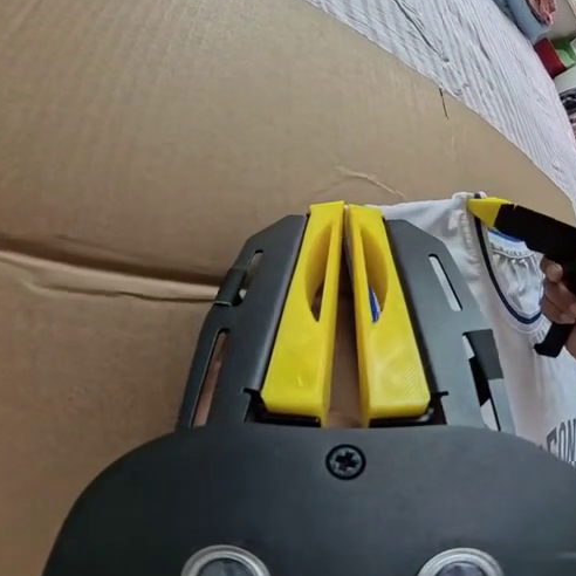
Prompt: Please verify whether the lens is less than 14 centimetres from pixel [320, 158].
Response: Nope

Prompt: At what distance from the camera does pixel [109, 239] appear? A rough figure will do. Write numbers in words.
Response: Seventeen centimetres

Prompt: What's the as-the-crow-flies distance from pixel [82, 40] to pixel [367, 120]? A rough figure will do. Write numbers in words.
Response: Twenty-six centimetres

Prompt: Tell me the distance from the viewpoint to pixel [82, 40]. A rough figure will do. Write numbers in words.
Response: Sixteen centimetres

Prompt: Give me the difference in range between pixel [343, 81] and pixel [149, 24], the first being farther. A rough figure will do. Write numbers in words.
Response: Nine centimetres

